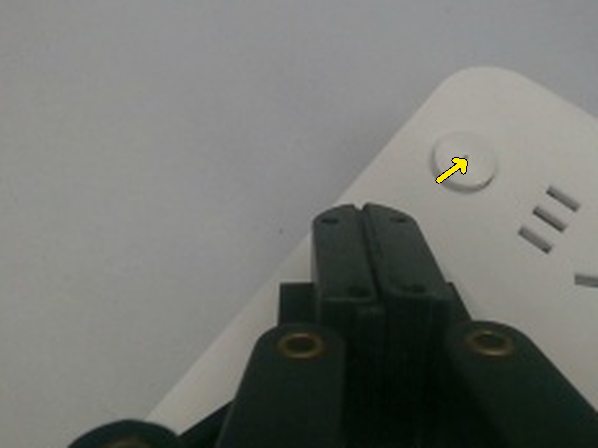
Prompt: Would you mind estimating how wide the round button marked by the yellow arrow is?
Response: ~0.014 m.

